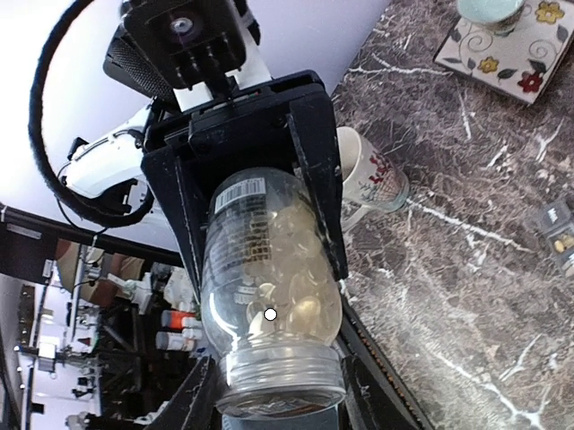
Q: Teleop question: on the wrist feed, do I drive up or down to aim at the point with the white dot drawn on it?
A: Up
